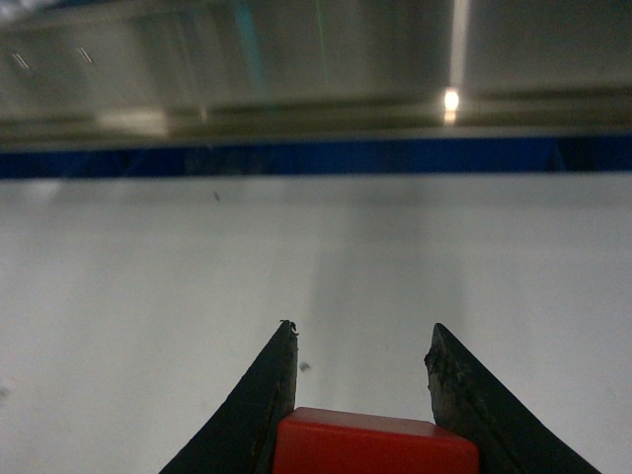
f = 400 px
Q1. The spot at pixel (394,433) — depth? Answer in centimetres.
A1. about 6.8 centimetres

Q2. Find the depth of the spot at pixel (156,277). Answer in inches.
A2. about 15.0 inches

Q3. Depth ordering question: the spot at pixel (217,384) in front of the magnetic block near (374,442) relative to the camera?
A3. no

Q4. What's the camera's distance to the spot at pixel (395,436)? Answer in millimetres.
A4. about 67 millimetres

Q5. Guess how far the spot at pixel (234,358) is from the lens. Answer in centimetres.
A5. about 31.3 centimetres

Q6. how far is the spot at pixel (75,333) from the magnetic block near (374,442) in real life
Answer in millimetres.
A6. about 379 millimetres

